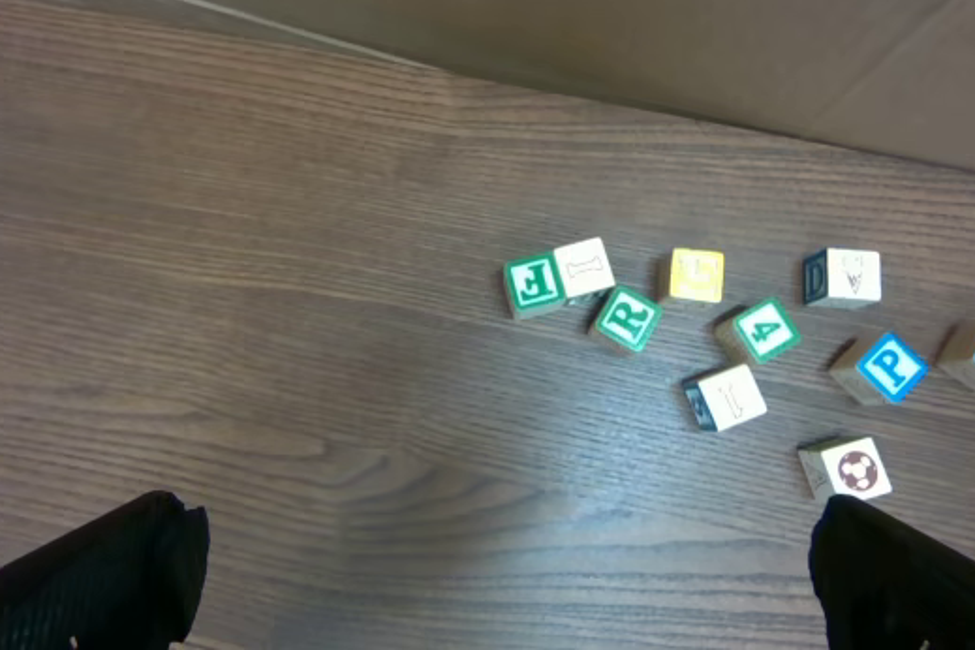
(1) Find the true width of the yellow cube at 692,282.
Options: 0.03 m | 0.02 m | 0.01 m
Solution: 0.03 m
(2) Could you estimate how far the yellow cube at 692,282 is from the camera?
Options: 0.35 m | 1.47 m | 2.98 m | 0.72 m
Solution: 0.35 m
